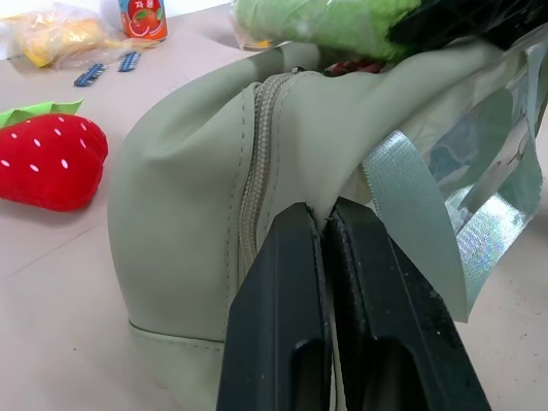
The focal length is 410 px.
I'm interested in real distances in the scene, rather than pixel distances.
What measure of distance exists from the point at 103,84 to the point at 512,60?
0.455 m

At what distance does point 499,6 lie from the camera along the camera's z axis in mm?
117

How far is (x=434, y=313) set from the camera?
0.063 meters

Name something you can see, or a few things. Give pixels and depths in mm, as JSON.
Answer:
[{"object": "zipper", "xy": [254, 181], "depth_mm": 118}]

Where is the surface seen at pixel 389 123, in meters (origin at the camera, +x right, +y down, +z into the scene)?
(0.031, -0.022, 0.108)

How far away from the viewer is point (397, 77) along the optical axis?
113 mm

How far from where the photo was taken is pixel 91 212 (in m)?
0.300

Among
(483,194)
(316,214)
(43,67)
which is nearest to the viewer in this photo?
(316,214)

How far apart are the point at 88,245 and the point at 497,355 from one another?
0.258 metres

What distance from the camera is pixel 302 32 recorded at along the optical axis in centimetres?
12.9

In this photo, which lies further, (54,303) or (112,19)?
(112,19)

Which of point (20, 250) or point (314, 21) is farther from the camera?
point (20, 250)

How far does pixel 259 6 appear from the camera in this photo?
0.446ft

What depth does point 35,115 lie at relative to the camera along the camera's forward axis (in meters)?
0.323

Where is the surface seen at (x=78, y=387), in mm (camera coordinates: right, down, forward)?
(-95, 89, 201)

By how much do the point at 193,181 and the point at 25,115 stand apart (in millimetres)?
274

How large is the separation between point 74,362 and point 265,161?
0.548 feet

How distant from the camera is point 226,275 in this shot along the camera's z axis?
0.129 meters
